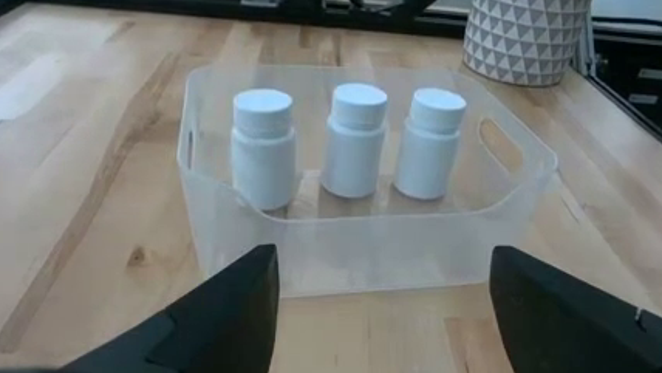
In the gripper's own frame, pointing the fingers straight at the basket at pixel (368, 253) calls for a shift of 0.1 in to the right and 2.6 in down.
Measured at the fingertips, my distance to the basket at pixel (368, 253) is 5.8 in.
